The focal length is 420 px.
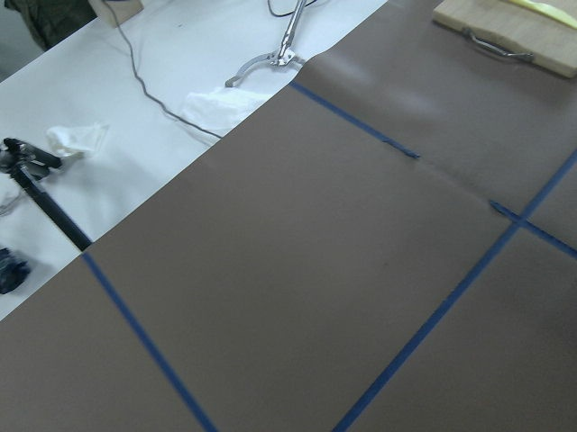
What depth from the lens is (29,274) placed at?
0.68 meters

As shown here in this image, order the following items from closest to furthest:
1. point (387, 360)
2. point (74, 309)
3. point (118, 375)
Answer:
point (387, 360) → point (118, 375) → point (74, 309)

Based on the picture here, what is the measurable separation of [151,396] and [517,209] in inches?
18.53

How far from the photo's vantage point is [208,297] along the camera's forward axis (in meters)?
0.51

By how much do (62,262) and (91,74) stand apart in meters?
0.46

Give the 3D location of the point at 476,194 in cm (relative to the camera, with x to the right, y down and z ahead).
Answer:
(23.1, -2.9, 51.6)

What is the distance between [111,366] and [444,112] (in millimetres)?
541

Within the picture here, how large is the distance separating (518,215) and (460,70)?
0.829 feet

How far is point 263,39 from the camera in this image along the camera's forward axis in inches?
34.62

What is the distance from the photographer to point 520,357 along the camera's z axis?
0.42 m

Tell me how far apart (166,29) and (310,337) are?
805 mm

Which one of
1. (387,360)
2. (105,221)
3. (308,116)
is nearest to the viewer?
(387,360)

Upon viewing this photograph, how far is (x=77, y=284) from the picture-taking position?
54.7cm

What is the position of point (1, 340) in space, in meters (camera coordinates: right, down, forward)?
(-0.362, 0.154, 0.524)

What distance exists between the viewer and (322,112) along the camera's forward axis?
0.63m

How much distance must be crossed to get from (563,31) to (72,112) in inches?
34.75

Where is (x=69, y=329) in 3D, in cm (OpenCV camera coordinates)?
(-27.0, 13.8, 51.6)

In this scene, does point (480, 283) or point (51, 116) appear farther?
point (51, 116)

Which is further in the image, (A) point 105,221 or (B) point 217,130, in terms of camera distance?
(B) point 217,130

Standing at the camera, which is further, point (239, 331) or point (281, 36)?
point (281, 36)

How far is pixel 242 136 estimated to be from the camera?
62.8cm

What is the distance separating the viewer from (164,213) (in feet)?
1.91

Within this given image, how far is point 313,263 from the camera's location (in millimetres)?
506
